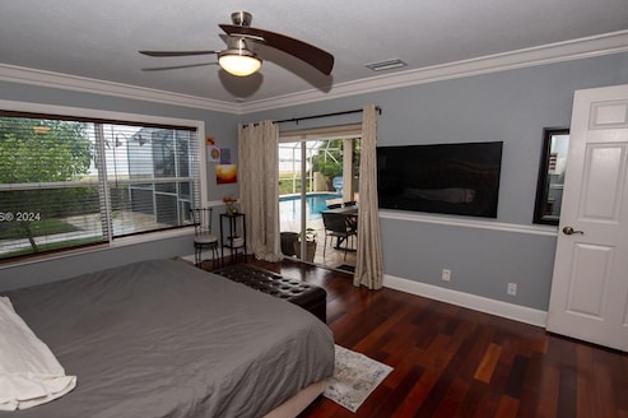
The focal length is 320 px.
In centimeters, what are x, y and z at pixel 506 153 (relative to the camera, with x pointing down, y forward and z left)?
(-52, 327, -181)

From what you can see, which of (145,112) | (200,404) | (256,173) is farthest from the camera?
(256,173)

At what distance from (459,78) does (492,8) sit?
4.14ft

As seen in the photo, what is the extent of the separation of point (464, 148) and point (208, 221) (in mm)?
3551

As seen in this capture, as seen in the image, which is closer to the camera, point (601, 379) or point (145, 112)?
point (601, 379)

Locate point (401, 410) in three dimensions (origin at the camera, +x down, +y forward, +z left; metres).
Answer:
(1.28, 2.05, -0.54)

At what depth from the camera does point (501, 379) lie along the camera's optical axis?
94.4 inches

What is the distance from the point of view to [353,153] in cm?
563

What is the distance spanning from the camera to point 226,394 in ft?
4.48

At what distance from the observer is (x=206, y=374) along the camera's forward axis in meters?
1.36

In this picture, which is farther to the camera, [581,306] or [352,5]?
[581,306]

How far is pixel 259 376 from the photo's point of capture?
1.53 meters

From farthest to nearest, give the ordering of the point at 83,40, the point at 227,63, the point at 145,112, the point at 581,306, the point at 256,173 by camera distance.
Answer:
1. the point at 256,173
2. the point at 145,112
3. the point at 581,306
4. the point at 83,40
5. the point at 227,63

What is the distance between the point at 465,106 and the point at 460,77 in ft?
0.97

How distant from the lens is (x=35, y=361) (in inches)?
49.7

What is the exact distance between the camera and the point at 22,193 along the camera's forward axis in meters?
3.02

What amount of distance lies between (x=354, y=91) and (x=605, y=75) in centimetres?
223

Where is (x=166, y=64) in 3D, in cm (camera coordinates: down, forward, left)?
(-139, 299, 144)

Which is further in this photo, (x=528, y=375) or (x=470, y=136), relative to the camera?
(x=470, y=136)

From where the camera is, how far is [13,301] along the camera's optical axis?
1928 mm

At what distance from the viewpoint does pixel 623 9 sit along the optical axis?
2.30 meters

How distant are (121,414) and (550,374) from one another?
2842mm

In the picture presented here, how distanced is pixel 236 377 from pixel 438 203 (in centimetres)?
289
